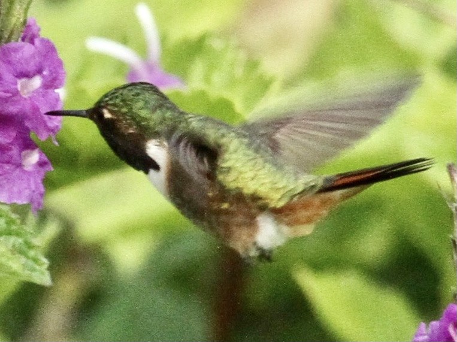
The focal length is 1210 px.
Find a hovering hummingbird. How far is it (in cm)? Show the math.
Position in the image: (247, 159)
Edge pixels: (50, 114), (427, 168)
Span in the image = √((427 - 50)² + (168 - 114)²) = 381 px
True span ≈ 7.2 cm
Distance = focal length × true span / span in the image = 1210 × 7.2 / 381 = 22.9 cm
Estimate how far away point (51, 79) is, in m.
0.203
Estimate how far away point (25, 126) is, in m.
0.202
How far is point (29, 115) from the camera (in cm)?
20.0
